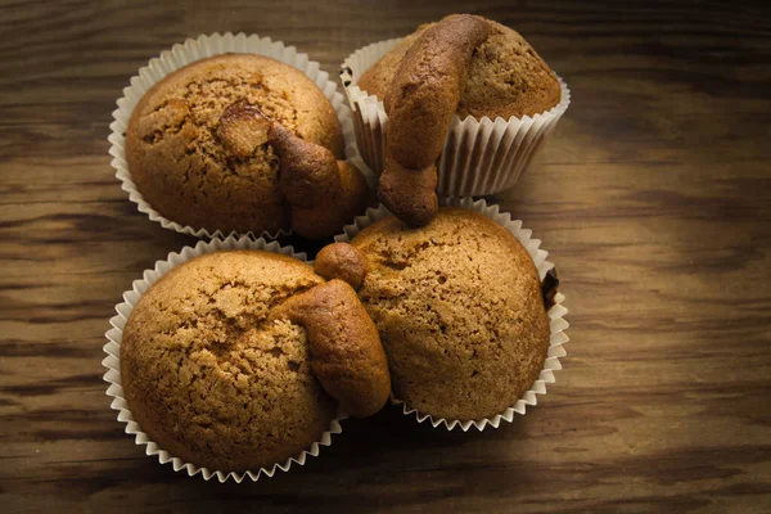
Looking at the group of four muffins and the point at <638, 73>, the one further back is the point at <638, 73>.
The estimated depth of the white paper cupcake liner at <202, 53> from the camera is 318mm.
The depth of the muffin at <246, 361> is 250mm.
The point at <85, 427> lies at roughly 286mm from the camera.
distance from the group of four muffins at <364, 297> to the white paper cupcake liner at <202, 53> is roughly 111mm
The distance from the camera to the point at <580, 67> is 346mm.
